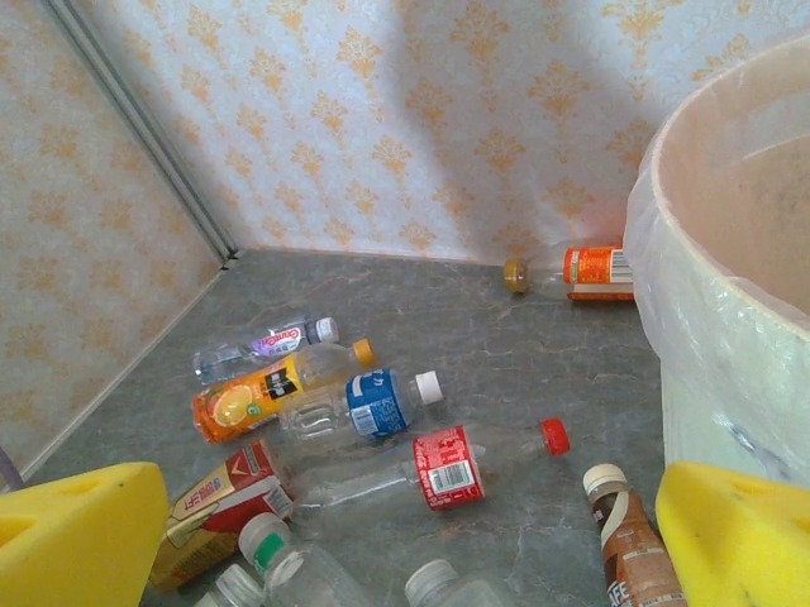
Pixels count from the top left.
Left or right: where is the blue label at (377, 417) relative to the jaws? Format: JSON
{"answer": "left"}

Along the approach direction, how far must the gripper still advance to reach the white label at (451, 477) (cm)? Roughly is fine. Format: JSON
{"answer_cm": 23}

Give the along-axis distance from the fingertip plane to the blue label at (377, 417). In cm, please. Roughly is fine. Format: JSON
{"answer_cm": 31}

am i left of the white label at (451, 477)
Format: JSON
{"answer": true}

